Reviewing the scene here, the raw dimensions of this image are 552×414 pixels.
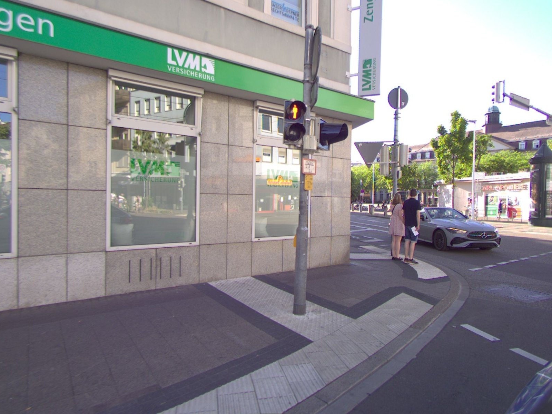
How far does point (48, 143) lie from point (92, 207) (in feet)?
3.29

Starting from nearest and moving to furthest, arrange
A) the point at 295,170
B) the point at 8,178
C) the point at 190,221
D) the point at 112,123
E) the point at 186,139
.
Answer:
the point at 8,178 → the point at 112,123 → the point at 190,221 → the point at 186,139 → the point at 295,170

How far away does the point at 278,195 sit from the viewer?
6875 mm

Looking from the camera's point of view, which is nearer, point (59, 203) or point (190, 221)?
point (59, 203)

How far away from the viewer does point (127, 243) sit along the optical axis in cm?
528

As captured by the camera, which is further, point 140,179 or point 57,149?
point 140,179

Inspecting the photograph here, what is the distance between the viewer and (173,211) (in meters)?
5.66

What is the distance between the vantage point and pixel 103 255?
198 inches

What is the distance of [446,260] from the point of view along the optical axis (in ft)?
29.7

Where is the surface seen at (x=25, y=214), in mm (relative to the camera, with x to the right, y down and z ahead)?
(-3303, 97, 4482)

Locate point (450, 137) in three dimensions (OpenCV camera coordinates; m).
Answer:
(13.21, -5.09, 25.97)

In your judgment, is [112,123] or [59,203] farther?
[112,123]

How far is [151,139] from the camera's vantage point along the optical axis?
1006cm

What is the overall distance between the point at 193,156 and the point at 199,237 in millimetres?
1345

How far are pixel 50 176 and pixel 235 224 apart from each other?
2.97 metres

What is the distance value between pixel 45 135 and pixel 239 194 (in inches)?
122

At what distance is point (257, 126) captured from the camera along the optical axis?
21.4 feet

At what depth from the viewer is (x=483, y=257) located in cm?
952

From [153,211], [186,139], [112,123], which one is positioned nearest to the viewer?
[112,123]

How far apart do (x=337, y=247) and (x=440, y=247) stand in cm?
530

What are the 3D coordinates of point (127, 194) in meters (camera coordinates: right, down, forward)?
(-2.29, -0.18, 5.27)

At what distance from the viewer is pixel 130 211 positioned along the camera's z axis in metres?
5.27

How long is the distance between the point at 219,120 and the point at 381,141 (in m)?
5.37
